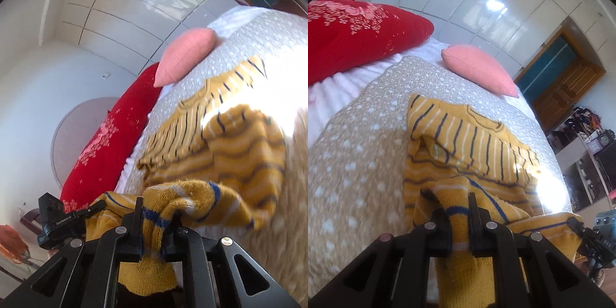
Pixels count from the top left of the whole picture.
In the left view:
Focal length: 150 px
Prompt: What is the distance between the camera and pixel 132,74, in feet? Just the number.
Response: 7.6

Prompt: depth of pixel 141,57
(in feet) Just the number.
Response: 6.6

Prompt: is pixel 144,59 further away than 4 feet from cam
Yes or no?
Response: Yes

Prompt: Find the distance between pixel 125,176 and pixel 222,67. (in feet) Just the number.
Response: 1.9

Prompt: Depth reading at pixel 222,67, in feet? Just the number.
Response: 1.2

